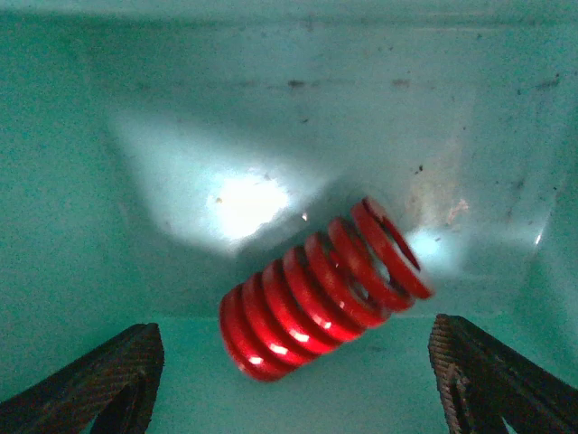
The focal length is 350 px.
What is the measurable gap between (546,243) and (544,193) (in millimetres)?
18

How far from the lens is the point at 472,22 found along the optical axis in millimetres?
82

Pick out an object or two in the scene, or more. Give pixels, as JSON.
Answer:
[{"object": "large spring", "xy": [321, 294]}]

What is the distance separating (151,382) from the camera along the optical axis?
0.292 ft

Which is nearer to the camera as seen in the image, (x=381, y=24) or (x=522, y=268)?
(x=381, y=24)

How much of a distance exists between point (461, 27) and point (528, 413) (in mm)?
81

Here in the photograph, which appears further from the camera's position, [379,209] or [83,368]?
[379,209]

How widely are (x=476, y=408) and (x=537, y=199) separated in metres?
0.066

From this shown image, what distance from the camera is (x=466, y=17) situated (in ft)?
0.267

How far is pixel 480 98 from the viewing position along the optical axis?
0.297 feet

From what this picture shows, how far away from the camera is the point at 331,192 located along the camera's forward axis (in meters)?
0.104

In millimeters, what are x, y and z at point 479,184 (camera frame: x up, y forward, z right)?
(9, 103, 57)

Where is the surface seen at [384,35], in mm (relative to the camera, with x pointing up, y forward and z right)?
(43, 83, 23)

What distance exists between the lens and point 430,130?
0.311 feet

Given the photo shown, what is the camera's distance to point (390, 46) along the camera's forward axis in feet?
0.277

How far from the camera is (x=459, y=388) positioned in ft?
0.259

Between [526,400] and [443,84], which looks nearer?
[526,400]
